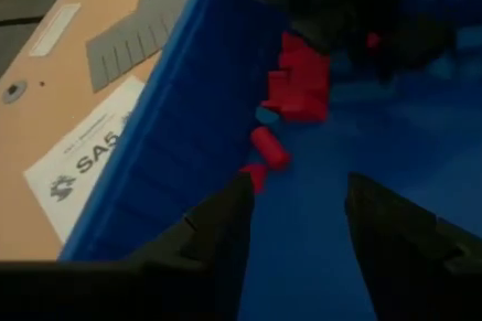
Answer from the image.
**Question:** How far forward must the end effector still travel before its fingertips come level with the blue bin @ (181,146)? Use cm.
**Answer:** 25.0 centimeters

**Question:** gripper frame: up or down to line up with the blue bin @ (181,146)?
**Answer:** down

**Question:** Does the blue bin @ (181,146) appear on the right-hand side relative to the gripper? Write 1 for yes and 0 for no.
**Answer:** 0

